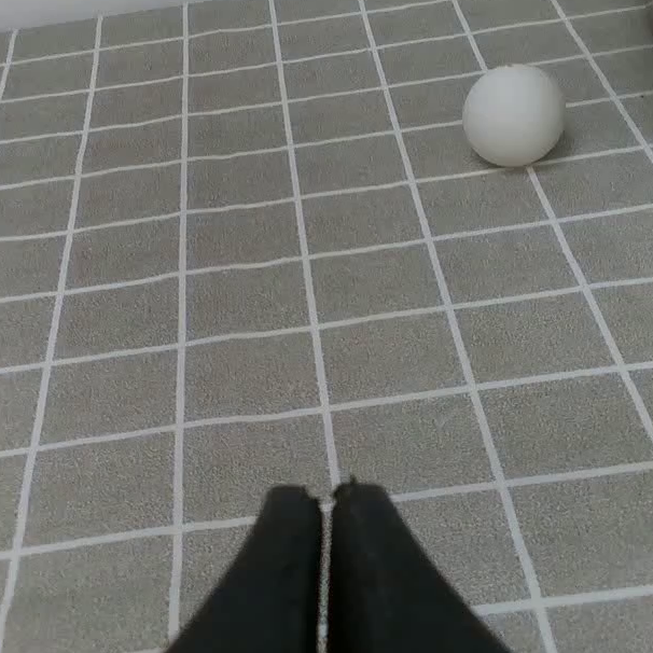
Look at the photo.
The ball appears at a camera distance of 38.6 centimeters.
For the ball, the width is 4.0 centimeters.
